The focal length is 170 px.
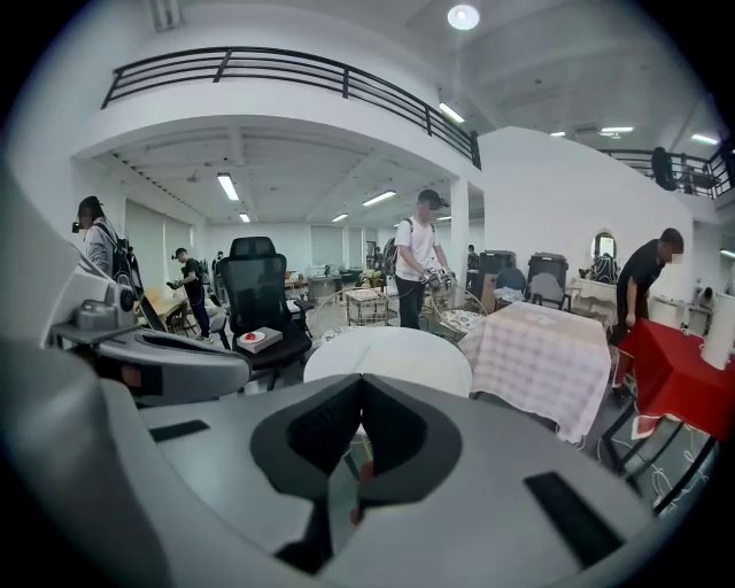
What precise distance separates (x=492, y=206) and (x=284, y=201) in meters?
4.957

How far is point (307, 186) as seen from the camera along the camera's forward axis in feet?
11.208

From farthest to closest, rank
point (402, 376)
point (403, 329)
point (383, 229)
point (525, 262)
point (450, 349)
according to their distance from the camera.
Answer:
point (383, 229), point (525, 262), point (403, 329), point (450, 349), point (402, 376)

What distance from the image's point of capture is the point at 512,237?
2572 millimetres

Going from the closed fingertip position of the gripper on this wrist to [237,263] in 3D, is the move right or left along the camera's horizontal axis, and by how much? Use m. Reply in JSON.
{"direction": "left", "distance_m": 0.947}

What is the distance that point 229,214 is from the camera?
13.568 feet

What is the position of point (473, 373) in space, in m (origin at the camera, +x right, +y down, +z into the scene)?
(0.571, 0.440, 0.779)

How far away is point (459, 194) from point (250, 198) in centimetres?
452.6

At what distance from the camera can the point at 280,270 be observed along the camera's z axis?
130.9 centimetres

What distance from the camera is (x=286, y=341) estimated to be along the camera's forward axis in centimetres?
104.6

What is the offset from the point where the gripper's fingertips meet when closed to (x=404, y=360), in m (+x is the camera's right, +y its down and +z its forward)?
(0.098, 0.109, 0.277)

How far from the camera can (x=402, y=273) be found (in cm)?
162.0

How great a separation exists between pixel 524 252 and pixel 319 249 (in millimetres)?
5331

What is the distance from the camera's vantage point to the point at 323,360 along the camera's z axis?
20.39 inches

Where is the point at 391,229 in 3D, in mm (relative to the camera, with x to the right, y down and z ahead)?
(883, -2136, 5792)

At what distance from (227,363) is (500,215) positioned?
13.332 feet

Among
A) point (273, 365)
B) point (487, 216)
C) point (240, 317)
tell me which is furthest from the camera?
point (487, 216)

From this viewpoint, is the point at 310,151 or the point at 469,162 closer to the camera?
the point at 310,151

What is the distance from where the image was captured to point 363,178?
3.239 meters

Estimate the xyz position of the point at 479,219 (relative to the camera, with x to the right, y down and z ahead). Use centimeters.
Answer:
(367.0, -228.2, 478.5)

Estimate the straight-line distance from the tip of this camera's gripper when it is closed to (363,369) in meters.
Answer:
0.279

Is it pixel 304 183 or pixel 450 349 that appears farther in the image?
pixel 304 183

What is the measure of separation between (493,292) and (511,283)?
36.4 centimetres

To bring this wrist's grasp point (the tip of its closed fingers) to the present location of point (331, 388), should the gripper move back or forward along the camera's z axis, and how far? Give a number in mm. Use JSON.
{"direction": "back", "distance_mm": 20}

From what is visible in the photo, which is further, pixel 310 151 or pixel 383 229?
pixel 383 229

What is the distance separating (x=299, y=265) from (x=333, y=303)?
237.2 cm

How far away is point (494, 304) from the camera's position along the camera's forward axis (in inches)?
86.24
